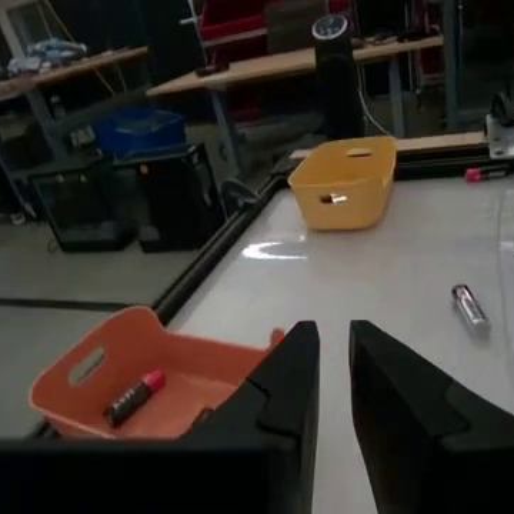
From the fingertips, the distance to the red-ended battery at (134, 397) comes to 25.7 centimetres.
